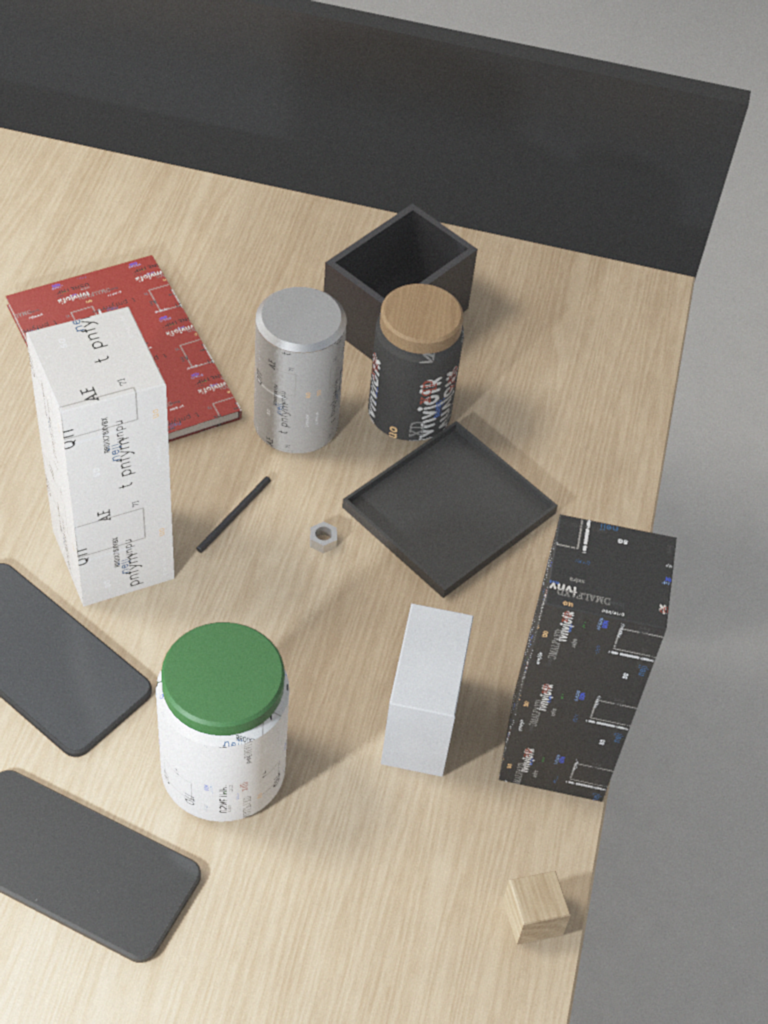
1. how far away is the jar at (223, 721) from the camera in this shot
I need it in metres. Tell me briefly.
1.002 m.
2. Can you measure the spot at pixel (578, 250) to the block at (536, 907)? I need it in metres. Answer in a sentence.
It comes to 0.749 m.
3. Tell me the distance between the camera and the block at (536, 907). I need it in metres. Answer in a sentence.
I'd estimate 1.044 m.
